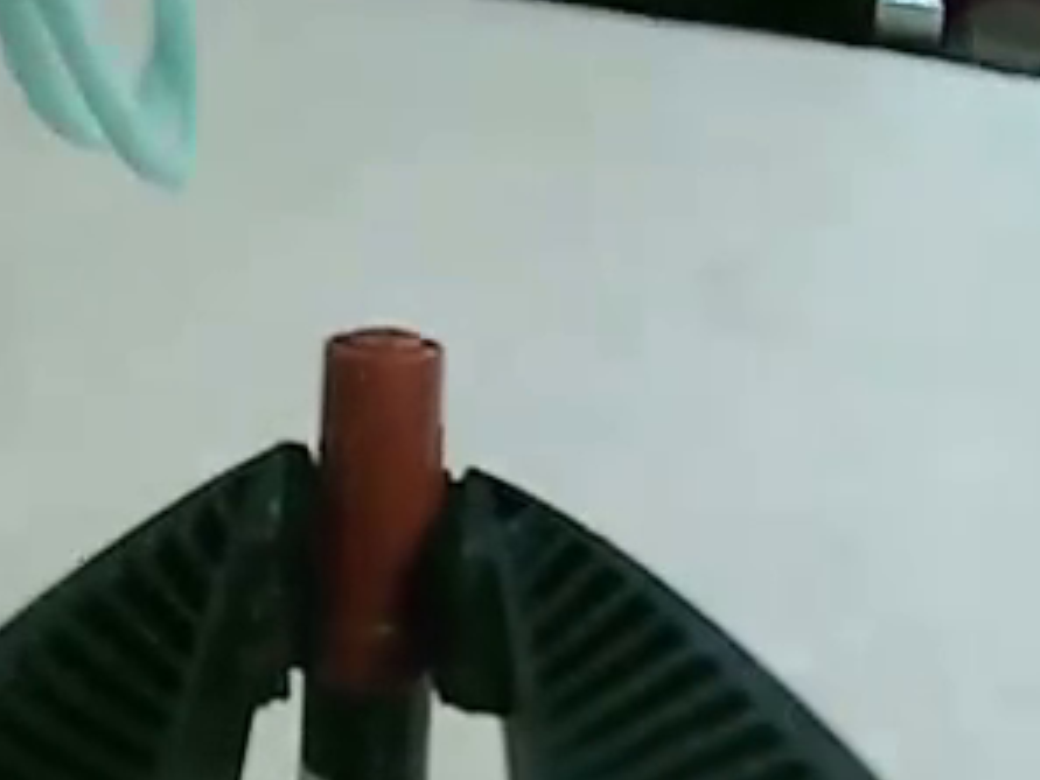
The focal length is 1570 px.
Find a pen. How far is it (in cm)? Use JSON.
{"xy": [376, 459], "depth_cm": 12.9}
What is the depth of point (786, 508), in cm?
30.3
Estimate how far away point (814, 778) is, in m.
0.09
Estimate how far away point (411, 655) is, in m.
0.13
